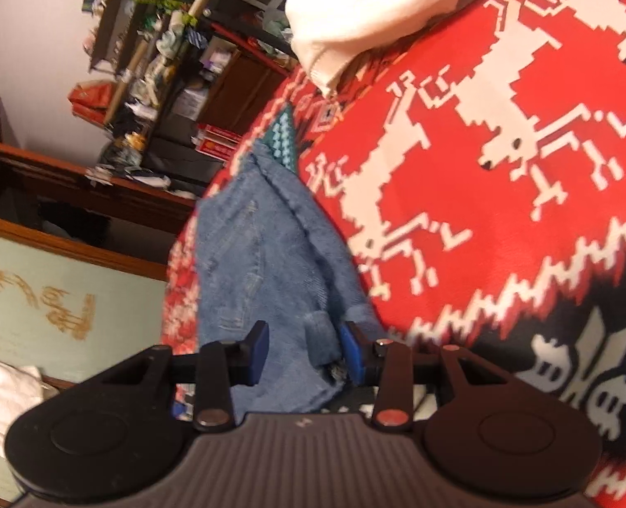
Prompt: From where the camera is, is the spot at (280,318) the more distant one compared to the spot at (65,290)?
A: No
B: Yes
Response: A

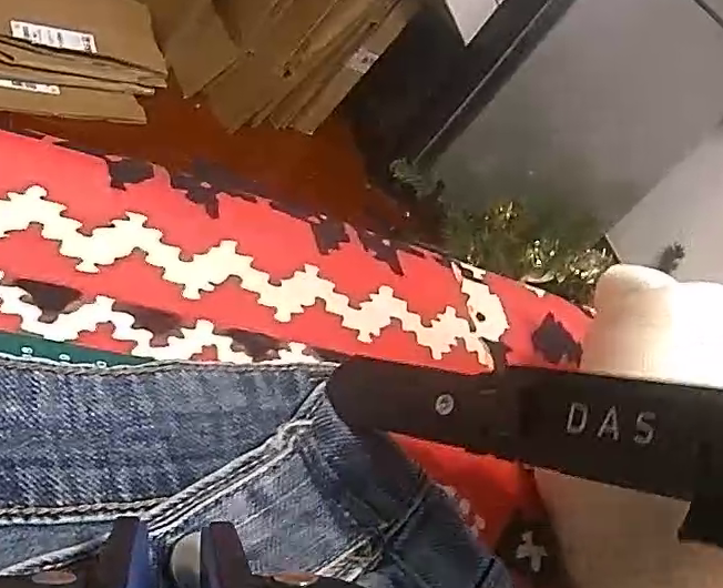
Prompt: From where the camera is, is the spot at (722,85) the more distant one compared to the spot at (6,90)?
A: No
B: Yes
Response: B

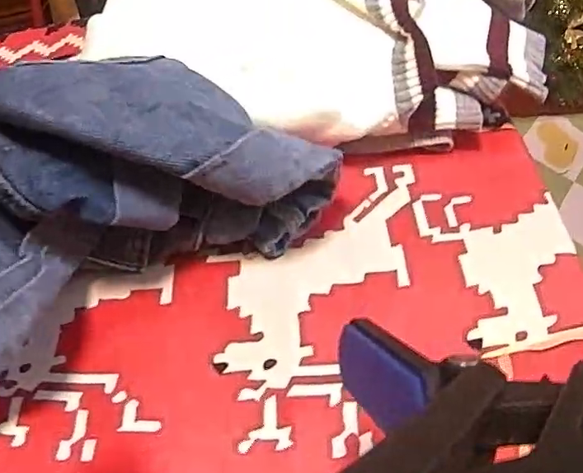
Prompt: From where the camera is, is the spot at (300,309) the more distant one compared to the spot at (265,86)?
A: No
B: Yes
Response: A

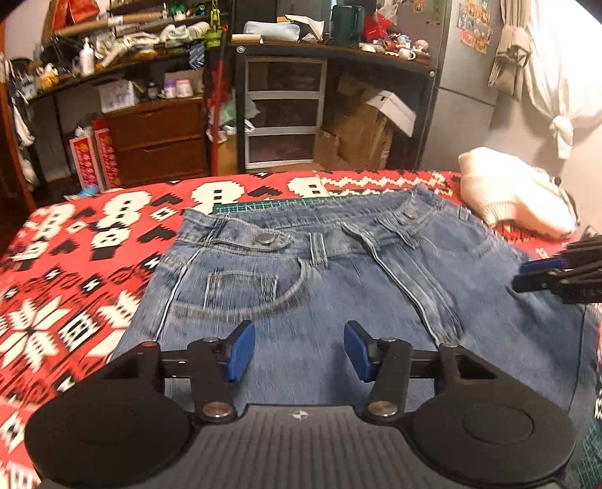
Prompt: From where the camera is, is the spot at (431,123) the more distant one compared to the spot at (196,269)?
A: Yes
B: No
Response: A

